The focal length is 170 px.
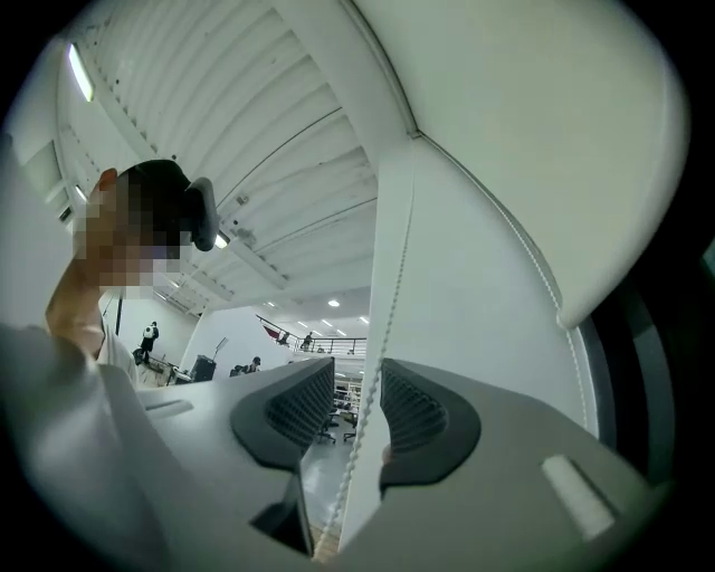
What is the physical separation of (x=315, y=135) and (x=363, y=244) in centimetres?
101.0

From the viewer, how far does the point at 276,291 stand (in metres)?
2.33

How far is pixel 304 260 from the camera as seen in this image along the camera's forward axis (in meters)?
1.96

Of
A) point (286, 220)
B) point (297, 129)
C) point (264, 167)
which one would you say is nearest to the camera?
point (297, 129)

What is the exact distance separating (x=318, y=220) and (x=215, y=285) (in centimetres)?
288.2

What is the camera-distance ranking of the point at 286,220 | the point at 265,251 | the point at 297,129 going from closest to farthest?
1. the point at 297,129
2. the point at 286,220
3. the point at 265,251

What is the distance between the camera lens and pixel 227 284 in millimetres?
2803

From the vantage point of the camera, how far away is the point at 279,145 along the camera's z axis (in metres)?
0.94

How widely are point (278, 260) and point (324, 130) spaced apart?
1.57m

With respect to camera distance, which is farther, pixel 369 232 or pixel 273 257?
pixel 273 257

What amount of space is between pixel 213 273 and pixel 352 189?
116.44 inches

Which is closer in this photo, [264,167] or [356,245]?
[264,167]

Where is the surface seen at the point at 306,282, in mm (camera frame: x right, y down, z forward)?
(-647, 18, 2128)

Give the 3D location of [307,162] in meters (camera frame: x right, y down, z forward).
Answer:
(-0.354, -0.856, 1.050)

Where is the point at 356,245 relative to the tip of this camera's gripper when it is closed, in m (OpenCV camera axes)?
(0.009, -0.406, 1.545)

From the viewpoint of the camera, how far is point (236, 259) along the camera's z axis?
2.12 m

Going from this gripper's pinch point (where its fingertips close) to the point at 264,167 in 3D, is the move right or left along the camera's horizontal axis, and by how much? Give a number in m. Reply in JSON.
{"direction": "left", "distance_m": 0.720}

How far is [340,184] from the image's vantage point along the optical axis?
1177 mm

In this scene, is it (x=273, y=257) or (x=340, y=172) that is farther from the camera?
(x=273, y=257)

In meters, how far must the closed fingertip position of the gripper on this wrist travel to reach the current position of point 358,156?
1.26

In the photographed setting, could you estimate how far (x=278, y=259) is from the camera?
2.01m

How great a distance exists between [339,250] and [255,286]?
5.929ft

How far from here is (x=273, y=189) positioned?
4.077ft

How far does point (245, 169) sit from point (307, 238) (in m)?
0.86

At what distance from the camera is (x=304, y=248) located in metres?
1.79

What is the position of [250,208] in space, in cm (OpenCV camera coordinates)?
(-103.1, -70.5, 141.1)
